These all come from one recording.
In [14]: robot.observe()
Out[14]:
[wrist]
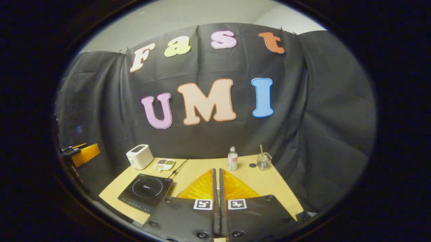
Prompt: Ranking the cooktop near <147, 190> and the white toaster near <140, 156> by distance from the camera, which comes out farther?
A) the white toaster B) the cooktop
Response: A

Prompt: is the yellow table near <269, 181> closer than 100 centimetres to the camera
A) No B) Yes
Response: B

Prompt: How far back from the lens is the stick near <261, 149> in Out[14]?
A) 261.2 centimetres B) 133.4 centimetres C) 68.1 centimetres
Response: C

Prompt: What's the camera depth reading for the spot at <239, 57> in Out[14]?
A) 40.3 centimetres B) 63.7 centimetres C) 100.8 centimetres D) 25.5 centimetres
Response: B

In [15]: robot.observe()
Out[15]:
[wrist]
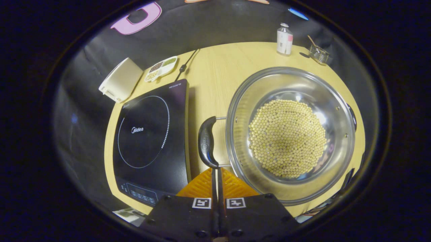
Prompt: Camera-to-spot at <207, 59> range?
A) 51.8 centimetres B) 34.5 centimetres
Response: B

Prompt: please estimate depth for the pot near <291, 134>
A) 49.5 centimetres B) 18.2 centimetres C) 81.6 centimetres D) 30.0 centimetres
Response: B

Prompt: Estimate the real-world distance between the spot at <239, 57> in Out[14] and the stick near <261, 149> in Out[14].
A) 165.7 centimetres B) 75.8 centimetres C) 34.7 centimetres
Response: B

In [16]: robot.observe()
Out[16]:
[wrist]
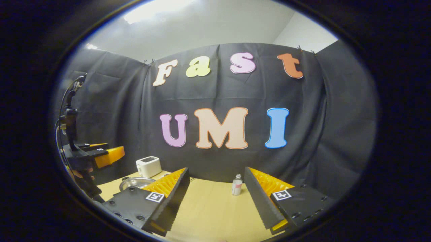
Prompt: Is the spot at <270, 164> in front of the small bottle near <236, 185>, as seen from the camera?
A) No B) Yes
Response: A

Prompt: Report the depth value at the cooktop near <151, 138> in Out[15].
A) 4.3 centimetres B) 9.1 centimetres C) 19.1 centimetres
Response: C

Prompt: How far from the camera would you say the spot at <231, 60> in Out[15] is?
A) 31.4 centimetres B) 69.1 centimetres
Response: A

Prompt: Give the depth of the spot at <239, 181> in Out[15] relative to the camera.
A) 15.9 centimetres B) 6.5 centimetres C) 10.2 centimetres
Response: C

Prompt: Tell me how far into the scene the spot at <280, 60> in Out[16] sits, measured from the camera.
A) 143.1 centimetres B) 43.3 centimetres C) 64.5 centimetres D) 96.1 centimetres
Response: C

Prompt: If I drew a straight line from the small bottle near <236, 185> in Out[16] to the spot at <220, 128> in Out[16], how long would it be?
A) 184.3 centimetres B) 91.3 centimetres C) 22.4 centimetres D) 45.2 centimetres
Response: D

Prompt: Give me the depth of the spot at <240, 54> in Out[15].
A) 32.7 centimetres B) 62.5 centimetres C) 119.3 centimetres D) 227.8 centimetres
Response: A

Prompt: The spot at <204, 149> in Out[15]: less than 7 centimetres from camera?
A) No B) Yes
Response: A

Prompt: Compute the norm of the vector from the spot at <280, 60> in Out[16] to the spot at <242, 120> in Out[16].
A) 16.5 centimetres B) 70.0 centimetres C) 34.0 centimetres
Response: B

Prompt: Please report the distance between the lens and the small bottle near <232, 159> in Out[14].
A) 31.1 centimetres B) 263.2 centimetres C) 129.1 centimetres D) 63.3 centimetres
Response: D

